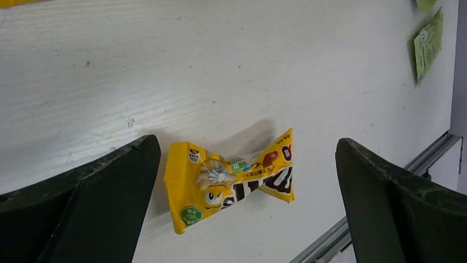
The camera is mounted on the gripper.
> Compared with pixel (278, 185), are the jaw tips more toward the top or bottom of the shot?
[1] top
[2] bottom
1
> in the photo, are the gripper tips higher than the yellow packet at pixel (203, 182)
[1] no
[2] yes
2
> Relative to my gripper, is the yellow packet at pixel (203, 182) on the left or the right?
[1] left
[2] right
1
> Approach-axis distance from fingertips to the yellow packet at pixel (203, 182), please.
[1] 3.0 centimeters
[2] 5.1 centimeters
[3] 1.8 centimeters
3
